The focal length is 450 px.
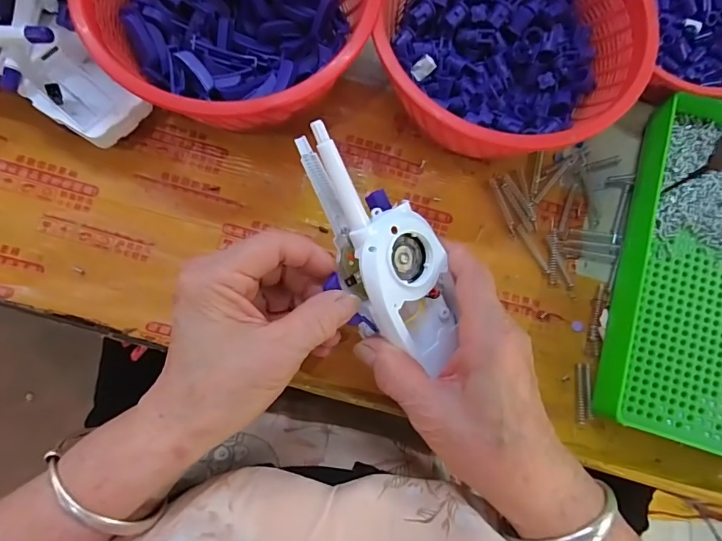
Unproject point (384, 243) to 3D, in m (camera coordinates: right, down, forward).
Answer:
(0.013, -0.014, 0.244)

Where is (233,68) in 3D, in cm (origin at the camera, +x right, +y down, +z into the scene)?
(-8.9, -14.1, 31.6)

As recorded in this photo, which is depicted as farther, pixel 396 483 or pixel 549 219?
pixel 549 219

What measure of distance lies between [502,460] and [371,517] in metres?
0.07

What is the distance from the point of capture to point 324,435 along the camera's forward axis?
1.016 ft

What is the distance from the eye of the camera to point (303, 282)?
26.3cm

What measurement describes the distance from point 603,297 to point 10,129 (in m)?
0.45

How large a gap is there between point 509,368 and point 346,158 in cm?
19.4

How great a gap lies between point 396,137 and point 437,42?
7.3 centimetres

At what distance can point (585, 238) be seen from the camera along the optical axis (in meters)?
0.34

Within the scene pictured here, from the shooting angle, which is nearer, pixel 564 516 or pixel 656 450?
pixel 564 516

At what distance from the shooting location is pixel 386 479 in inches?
10.11

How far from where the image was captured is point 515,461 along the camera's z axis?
0.22 m

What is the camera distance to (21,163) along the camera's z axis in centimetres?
31.8

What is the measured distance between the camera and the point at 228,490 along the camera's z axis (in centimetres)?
23.9

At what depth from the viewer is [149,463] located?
0.21 m

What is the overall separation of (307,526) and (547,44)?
34.7cm

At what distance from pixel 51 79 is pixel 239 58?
5.03 inches

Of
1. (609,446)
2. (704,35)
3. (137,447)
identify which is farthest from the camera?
(704,35)

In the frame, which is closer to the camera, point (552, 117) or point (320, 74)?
point (320, 74)

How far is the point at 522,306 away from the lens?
0.33 meters

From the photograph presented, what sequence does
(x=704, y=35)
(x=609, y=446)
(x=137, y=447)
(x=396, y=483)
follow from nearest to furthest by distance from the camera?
(x=137, y=447), (x=396, y=483), (x=609, y=446), (x=704, y=35)

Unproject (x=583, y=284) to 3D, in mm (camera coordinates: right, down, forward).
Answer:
(164, 11, 333)
